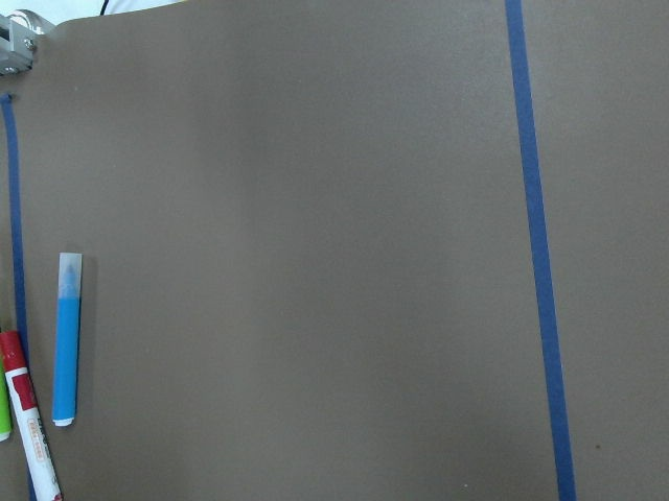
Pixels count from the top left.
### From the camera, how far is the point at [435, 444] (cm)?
31.9 cm

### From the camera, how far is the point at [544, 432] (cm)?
30.5 cm

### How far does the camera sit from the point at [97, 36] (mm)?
387 mm

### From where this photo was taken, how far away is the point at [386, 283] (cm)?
33.2 cm

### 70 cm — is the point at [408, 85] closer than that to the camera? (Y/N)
Y

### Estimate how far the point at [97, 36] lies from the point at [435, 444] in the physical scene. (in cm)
40.2 cm

